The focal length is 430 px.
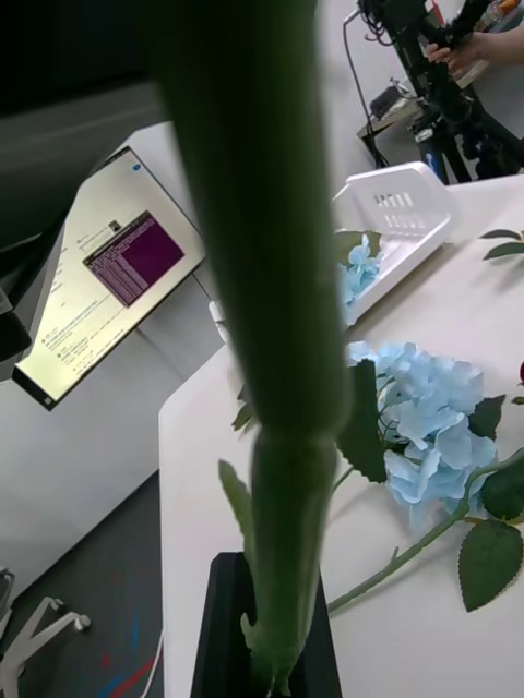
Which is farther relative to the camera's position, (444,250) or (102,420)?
(102,420)

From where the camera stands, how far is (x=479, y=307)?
46.7 cm

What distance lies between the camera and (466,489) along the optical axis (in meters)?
0.299

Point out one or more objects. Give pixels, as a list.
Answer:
- thick green stem (262, 326)

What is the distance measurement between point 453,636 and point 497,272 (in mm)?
388

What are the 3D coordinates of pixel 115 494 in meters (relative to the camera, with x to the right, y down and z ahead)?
(-0.838, 0.856, 2.535)

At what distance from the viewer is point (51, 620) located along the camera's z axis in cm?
211.4

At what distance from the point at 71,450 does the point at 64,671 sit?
1.007 meters

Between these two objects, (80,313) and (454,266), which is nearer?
(454,266)

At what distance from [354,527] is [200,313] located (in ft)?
6.602

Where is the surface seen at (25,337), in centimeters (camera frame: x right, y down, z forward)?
(-7.0, -0.4, 13.0)

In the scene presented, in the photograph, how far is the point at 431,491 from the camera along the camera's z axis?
0.299 metres

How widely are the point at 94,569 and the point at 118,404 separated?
0.874 m

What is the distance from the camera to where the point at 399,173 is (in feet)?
2.077

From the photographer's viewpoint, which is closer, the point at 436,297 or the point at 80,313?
the point at 436,297

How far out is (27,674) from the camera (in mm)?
1947

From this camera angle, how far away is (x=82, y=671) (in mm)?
1696

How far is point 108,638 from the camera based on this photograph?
173.6 centimetres
